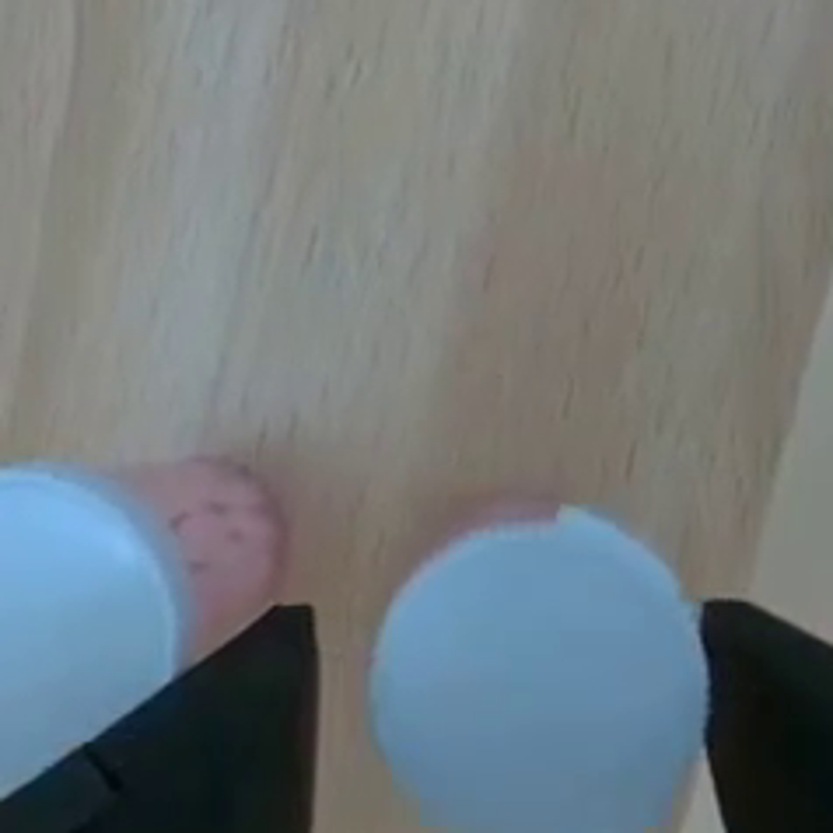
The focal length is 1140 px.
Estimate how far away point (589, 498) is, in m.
0.147
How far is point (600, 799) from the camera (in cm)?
8.6
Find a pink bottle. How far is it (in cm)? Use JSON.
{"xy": [540, 691], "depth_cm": 8.6}
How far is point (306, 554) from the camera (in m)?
0.149
